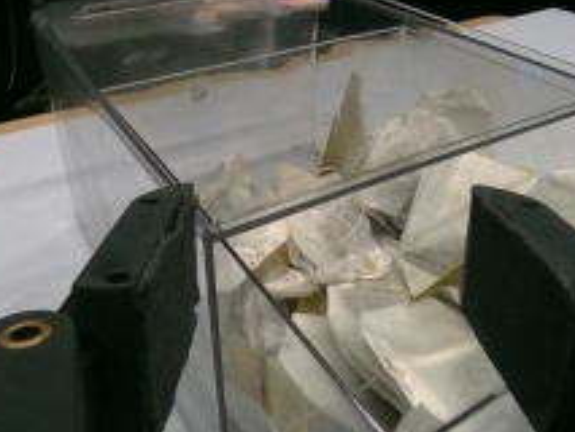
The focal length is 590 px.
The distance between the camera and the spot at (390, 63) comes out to 27.8 centimetres.
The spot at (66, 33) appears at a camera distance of 26.2 centimetres.
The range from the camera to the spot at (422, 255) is 19.5 centimetres.
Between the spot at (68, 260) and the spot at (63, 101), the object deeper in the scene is the spot at (68, 260).
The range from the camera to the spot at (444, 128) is 23.8 centimetres.
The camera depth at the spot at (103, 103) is 18.2 centimetres.
